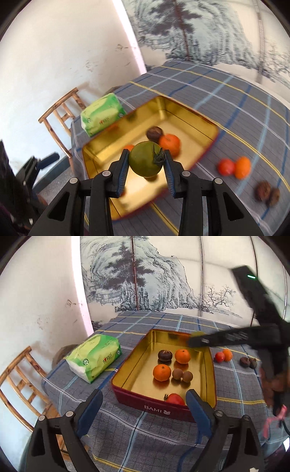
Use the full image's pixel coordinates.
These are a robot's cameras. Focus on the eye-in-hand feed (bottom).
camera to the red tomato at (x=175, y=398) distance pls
About 17.0 cm.
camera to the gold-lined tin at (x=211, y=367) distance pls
About 20.2 cm.
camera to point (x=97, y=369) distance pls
About 24.4 cm.
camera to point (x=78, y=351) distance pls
About 23.9 cm.
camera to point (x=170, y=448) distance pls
About 12.7 cm.
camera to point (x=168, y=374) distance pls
About 22.5 cm.
